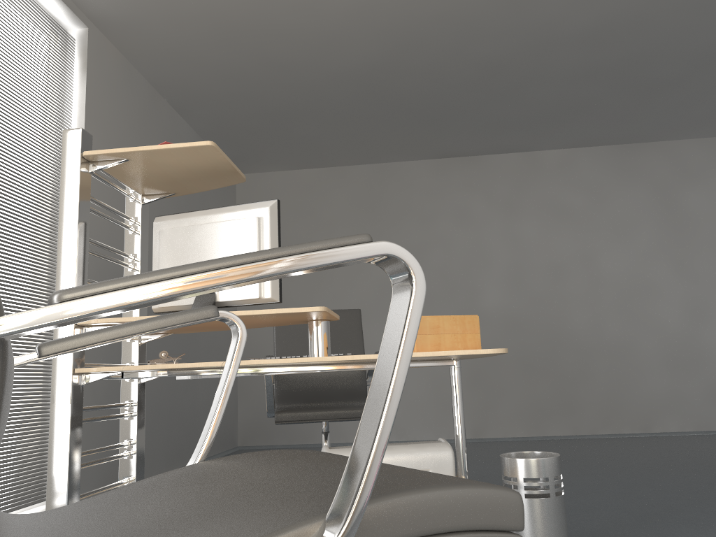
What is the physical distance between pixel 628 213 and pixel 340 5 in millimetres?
3993

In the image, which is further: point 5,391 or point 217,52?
point 217,52

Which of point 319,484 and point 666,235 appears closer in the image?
point 319,484

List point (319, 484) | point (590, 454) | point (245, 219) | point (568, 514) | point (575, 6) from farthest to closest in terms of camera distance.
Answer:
1. point (590, 454)
2. point (575, 6)
3. point (568, 514)
4. point (245, 219)
5. point (319, 484)

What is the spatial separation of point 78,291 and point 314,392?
2858 mm

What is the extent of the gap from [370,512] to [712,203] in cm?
688

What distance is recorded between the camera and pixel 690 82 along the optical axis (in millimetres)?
5202

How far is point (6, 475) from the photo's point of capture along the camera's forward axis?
304 centimetres

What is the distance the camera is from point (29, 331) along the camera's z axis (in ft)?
1.42

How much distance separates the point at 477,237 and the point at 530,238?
548 millimetres

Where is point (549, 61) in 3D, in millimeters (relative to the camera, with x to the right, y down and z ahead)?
(1464, -1582, 4748)

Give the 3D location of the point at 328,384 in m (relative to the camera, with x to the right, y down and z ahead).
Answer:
(-0.16, 0.61, 3.24)

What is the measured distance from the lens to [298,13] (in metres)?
3.99

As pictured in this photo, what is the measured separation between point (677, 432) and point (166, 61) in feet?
18.5

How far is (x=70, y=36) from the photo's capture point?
3.85 metres

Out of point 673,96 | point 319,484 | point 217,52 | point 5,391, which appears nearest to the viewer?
point 5,391

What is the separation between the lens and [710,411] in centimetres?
602

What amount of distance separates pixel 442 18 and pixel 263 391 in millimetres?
4117

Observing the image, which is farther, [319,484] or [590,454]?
[590,454]

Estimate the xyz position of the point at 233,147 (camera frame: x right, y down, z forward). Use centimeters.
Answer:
(-124, -121, 618)

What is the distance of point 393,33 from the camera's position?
14.0 feet

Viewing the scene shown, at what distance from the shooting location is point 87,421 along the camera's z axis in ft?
7.03

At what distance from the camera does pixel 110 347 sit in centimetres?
398
